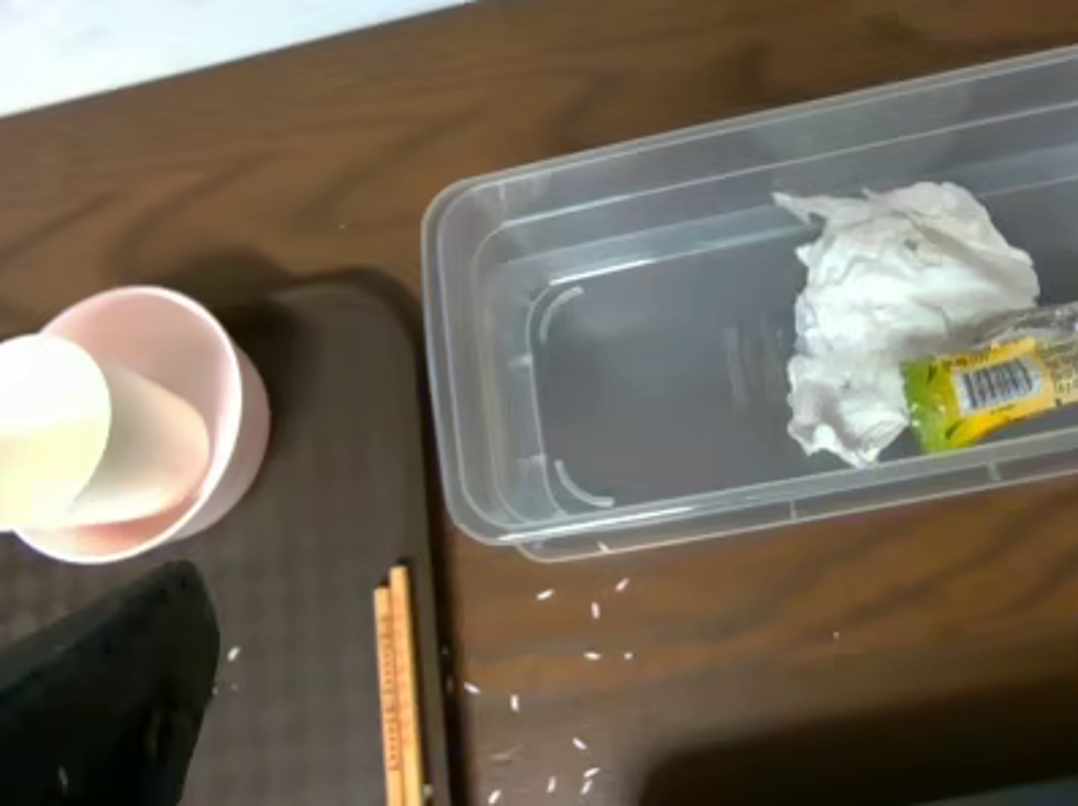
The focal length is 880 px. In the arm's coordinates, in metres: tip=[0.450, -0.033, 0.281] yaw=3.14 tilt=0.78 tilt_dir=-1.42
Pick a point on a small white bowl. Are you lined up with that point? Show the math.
Small white bowl: at (145, 329)
Where the gripper would land if lowered straight down: (738, 626)
Error right in the picture: about -0.263 m
Error up in the picture: about 0.126 m
Picture right, in the arm's axes = (cos(yaw), sin(yaw)) = (cos(3.14), sin(3.14)) = (-1.000, 0.002)
Picture up, in the arm's axes = (-sin(yaw), cos(yaw)) = (-0.002, -1.000)
Move = error right * picture right + error up * picture up = -0.263 * (-1.000, 0.002) + 0.126 * (-0.002, -1.000) = (0.263, -0.127) m
Goal = tip + move = (0.450, -0.033) + (0.263, -0.127) = (0.713, -0.160) m
Distance to move = sqrt(0.263^2 + (-0.127)^2) = 0.292 m
Lined up (within 0.02 m)? 0.292 >= 0.02, so no
